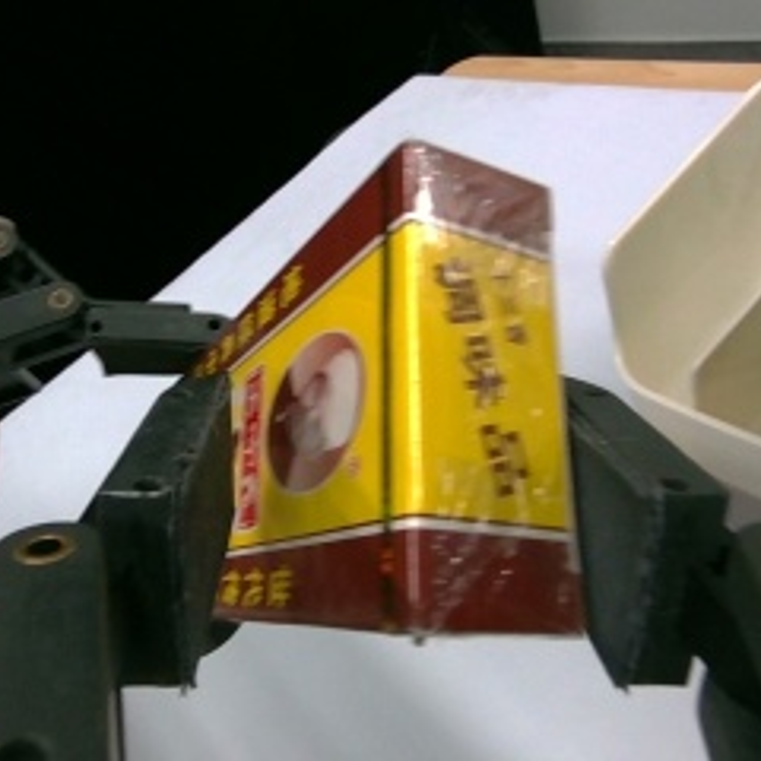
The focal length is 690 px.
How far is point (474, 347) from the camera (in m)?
0.090
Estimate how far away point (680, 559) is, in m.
0.068
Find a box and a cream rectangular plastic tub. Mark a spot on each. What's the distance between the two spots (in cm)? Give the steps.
Box: pixel (401, 534), depth ≈ 8.2 cm
Cream rectangular plastic tub: pixel (711, 283), depth ≈ 27.7 cm
Difference across the image ≈ 16.0 cm
Depth difference = 27.7 - 8.2 = 19.5 cm
Total distance = √(difference across the image² + depth difference²) = √(16.0² + 19.5²) = 25.2 cm
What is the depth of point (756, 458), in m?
0.219
